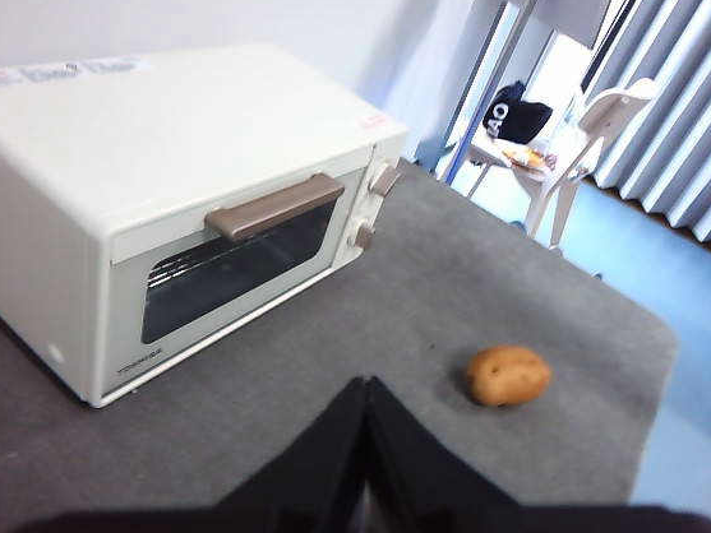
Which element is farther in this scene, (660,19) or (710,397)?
(660,19)

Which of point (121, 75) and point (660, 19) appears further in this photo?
point (660, 19)

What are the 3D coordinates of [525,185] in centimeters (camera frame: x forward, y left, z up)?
(198.6, -58.1, 27.8)

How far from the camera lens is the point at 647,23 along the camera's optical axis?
2.857 metres

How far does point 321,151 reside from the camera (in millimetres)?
501

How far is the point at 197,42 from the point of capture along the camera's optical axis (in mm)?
838

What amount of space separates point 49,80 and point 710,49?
309.7 cm

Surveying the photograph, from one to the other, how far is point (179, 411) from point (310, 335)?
0.165m

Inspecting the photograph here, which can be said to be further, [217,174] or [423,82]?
[423,82]

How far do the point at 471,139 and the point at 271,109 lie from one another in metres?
0.892

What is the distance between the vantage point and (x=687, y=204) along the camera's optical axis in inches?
118.99

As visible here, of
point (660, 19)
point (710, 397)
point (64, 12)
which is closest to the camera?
point (64, 12)

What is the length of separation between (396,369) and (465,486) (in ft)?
1.776

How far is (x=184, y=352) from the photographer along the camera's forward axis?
510 mm

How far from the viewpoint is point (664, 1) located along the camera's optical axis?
2.784 m

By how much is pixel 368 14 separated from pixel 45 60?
0.661 meters

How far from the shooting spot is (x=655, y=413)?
0.688 m

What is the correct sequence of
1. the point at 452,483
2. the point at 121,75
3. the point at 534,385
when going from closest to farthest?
the point at 452,483 → the point at 121,75 → the point at 534,385

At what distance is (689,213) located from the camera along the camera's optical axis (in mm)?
3049

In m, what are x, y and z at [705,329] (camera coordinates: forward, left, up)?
(2.398, -1.455, -0.264)

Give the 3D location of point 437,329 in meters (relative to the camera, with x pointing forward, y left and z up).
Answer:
(0.688, -0.098, -0.076)

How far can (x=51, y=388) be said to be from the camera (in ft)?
1.590

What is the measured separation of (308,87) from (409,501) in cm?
56.6
